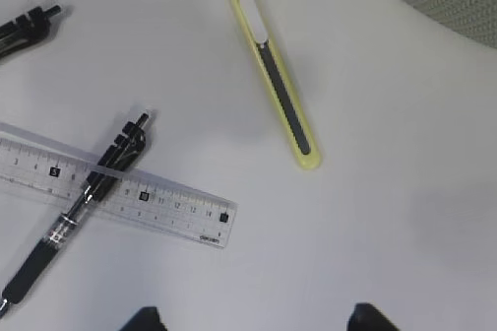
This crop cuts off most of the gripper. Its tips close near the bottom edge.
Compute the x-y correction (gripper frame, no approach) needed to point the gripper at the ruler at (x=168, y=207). left: 4.8 cm, down: 4.1 cm
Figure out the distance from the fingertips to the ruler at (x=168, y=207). 18.1 cm
